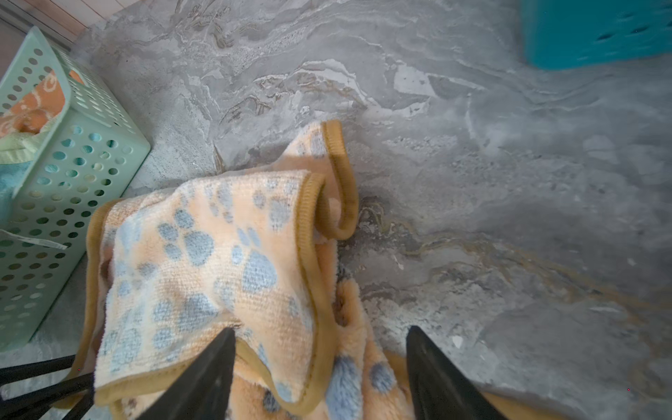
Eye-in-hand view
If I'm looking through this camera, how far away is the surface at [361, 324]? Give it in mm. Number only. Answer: 125
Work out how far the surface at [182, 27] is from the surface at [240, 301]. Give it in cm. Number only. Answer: 36.7
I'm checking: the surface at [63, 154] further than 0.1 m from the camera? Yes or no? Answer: Yes
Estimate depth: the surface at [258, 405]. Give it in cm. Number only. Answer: 14.7
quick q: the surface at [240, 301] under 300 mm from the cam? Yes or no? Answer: Yes
